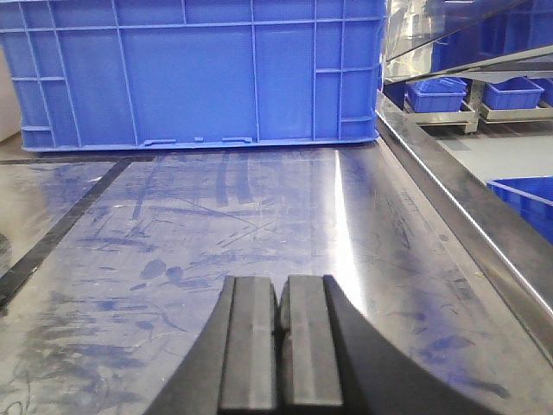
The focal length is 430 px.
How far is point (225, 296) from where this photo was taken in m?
0.102

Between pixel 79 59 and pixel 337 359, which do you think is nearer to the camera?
pixel 337 359

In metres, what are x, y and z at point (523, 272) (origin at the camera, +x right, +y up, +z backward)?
(0.134, -0.043, -0.235)

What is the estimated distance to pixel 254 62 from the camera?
0.448 m

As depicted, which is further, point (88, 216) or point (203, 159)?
point (203, 159)

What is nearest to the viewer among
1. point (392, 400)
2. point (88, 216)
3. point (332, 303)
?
point (392, 400)

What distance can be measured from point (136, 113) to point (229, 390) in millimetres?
443

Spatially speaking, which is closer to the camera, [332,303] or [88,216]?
[332,303]

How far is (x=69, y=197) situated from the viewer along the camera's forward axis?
38.8 cm

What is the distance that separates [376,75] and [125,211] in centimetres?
29.0

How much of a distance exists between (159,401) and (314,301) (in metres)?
0.042

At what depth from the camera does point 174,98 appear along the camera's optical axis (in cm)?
46.6

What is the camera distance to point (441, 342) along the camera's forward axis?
21.4 cm

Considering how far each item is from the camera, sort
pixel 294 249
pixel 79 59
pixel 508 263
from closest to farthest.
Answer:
pixel 508 263, pixel 294 249, pixel 79 59

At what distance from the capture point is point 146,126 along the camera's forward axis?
479mm

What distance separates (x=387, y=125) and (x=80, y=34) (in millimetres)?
344

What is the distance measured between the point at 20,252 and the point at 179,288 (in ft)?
0.425

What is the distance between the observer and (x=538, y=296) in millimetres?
218

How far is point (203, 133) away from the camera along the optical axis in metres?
0.481

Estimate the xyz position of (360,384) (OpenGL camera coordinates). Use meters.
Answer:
(0.013, -0.030, -0.068)

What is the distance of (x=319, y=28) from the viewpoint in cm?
43.8

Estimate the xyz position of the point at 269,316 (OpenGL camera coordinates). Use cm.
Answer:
(-0.1, -2.6, -9.3)
